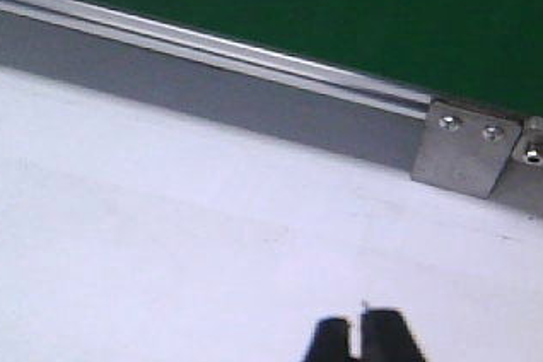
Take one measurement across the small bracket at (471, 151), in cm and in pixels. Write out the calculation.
Actual size ≈ 3.3 cm
Opposite edges: (422, 138), (508, 161)
Size in pixels = √((508 − 422)² + (161 − 138)²) = 89 px
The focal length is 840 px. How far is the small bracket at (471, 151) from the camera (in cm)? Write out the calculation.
Distance from the camera = focal length × actual size ÷ size in pixels = 840 × 3.3 ÷ 89 = 31.1 cm
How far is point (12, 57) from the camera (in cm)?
37.3
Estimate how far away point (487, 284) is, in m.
0.339
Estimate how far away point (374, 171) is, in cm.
35.7
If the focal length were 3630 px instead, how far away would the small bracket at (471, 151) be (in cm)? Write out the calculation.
Distance from the camera = focal length × actual size ÷ size in pixels = 3630 × 3.3 ÷ 89 = 134.6 cm
